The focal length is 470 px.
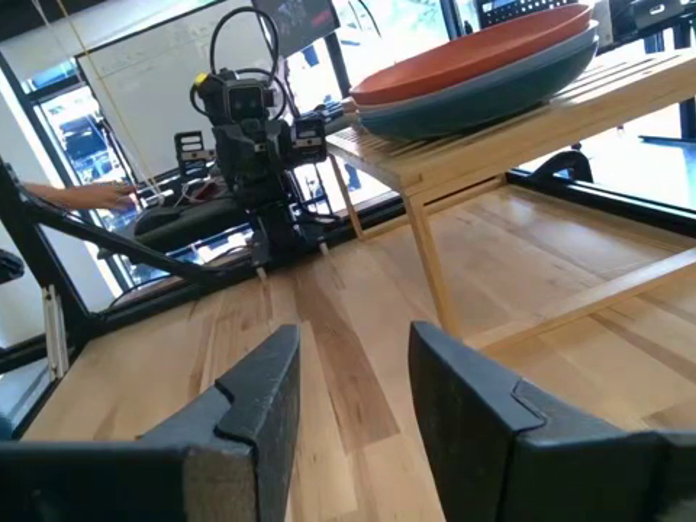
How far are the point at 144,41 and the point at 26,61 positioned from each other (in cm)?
99.2

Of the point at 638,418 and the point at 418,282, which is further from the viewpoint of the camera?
the point at 418,282

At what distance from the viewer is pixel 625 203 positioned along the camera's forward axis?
0.537 m

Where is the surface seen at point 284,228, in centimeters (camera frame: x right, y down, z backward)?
(-10.2, -5.2, -74.5)

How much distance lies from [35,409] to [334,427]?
443mm

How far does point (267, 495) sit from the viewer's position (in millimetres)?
65

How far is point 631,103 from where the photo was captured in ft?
1.144

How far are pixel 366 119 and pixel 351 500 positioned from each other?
0.929ft

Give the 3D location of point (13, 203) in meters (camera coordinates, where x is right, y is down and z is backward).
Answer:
(-0.488, -0.084, -0.644)

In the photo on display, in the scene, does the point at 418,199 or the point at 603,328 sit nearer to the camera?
the point at 418,199

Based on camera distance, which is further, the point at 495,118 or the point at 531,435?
the point at 495,118

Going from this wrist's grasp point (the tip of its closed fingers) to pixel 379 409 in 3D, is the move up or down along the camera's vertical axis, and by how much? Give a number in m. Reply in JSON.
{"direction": "down", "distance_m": 0.098}

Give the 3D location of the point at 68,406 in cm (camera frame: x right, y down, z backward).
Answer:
(-34.0, 17.8, -54.3)

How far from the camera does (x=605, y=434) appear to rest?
0.063 m

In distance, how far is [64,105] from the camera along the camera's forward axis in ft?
8.550

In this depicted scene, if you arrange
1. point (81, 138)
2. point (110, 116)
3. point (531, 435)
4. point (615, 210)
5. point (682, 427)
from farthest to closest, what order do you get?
point (81, 138)
point (110, 116)
point (615, 210)
point (682, 427)
point (531, 435)

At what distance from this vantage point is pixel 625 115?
0.350 meters

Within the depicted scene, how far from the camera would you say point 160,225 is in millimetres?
1074

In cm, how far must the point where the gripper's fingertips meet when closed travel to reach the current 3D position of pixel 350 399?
30.2

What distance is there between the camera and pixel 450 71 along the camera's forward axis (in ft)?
1.054

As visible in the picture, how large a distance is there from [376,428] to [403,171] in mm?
191

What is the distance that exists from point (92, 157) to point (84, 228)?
243.0cm

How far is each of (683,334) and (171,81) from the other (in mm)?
2235

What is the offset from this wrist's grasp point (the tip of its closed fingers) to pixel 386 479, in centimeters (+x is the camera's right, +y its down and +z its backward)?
(2.3, 12.4, -20.0)

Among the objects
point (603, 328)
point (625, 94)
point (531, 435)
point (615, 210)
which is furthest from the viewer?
point (615, 210)

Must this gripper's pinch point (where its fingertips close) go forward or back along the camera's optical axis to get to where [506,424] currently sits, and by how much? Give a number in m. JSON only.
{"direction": "back", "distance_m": 0.045}

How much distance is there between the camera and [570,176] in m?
0.689
